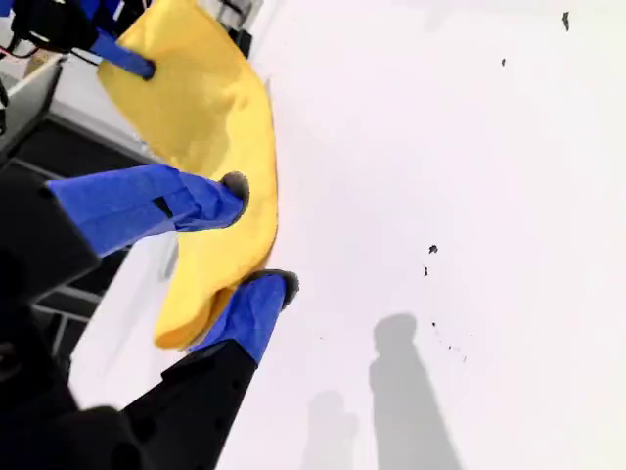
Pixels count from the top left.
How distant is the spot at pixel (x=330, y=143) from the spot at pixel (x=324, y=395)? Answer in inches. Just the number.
5.9
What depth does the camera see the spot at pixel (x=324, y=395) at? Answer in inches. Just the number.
7.2
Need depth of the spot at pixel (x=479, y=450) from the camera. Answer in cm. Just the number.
12.2
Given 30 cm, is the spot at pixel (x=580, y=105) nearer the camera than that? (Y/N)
Y
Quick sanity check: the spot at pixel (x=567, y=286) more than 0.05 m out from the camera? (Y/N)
Y
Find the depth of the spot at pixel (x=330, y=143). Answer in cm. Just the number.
26.8
